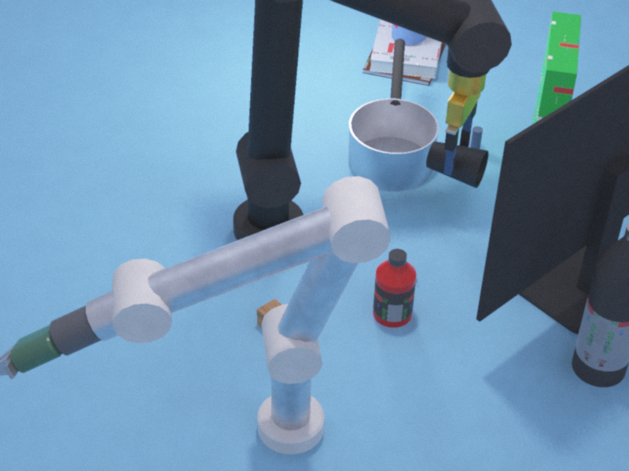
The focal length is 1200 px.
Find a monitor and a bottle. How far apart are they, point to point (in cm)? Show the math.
Monitor: pixel (560, 204), depth ≈ 186.6 cm
Bottle: pixel (394, 290), depth ≈ 196.7 cm
Gap across the image ≈ 28.7 cm
Depth gap = 196.7 − 186.6 = 10.1 cm
Total distance = √(gap across the image² + depth gap²) = √(28.7² + 10.1²) = 30.4 cm
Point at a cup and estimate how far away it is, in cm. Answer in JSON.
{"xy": [465, 162], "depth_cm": 213.4}
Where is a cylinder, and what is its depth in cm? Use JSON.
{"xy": [476, 137], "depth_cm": 234.4}
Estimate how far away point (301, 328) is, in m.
1.67
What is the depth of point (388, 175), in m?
2.25
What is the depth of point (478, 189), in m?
2.29
